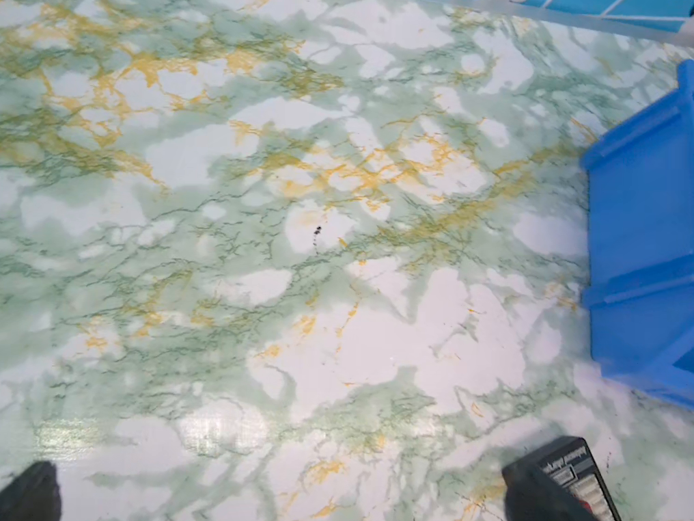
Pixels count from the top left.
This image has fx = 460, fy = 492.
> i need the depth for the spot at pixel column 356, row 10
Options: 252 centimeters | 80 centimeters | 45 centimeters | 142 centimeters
45 centimeters
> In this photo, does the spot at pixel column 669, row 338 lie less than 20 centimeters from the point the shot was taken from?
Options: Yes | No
No
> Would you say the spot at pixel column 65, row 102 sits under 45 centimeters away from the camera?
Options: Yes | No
Yes
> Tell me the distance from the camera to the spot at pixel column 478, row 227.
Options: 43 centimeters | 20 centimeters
43 centimeters
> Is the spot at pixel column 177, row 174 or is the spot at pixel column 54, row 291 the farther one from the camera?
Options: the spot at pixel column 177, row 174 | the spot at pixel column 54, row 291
the spot at pixel column 177, row 174
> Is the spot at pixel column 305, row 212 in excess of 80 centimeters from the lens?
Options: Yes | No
No
